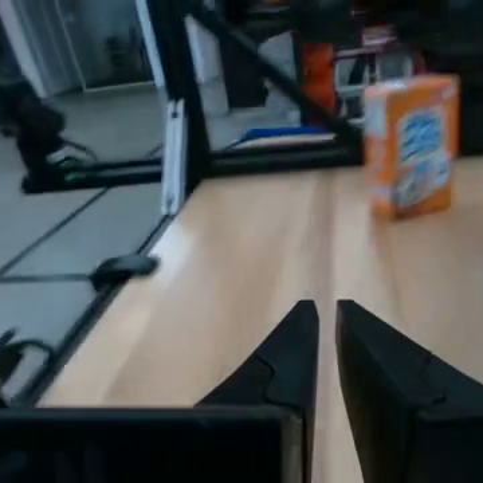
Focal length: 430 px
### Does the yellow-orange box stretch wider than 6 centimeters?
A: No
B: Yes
B

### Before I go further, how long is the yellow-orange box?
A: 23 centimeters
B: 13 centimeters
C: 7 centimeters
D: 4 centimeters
B

